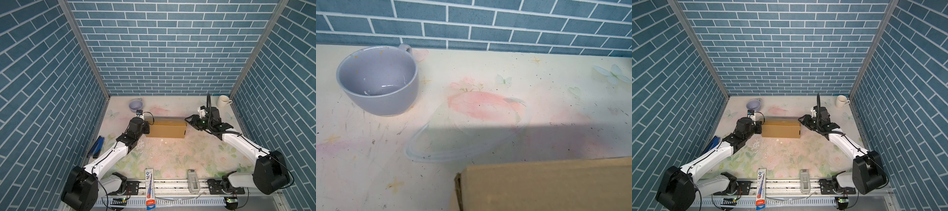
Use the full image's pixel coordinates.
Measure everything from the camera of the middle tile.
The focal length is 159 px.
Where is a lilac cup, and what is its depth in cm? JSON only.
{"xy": [379, 80], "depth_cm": 33.3}
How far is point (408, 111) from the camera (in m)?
0.308
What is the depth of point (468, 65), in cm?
40.9
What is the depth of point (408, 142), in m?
0.278
